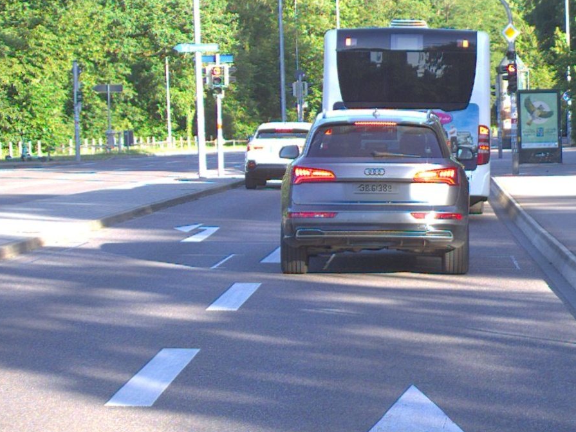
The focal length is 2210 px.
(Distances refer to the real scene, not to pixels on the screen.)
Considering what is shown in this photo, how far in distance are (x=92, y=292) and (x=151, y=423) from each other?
26.8 feet

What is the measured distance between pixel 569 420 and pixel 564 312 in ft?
20.5

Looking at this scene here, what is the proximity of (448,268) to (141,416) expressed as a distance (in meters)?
11.7

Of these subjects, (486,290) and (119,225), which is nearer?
(486,290)

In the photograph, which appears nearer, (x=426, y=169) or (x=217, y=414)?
(x=217, y=414)

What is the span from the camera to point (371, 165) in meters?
21.1

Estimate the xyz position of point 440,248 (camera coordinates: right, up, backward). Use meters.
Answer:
(1.49, -0.31, -21.64)

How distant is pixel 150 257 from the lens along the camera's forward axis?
23.9 m

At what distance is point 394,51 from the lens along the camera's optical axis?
32.6 metres

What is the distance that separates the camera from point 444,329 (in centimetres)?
1615

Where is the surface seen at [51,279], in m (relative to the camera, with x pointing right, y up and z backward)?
(-2.24, -0.59, -21.03)

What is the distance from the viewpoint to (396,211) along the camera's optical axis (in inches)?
826

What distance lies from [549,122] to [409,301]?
51.2 meters

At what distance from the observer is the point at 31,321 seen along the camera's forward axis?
16789 millimetres

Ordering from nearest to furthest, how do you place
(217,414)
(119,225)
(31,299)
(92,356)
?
1. (217,414)
2. (92,356)
3. (31,299)
4. (119,225)

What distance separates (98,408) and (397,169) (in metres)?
9.63

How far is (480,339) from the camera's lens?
15.5 meters

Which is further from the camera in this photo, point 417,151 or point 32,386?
point 417,151

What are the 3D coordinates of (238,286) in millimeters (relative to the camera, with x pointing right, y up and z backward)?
(-448, -637, -20189)

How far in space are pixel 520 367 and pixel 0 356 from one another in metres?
3.31

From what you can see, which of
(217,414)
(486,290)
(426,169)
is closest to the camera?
(217,414)

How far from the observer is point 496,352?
48.4 feet

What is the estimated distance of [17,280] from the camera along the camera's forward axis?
20.9 metres
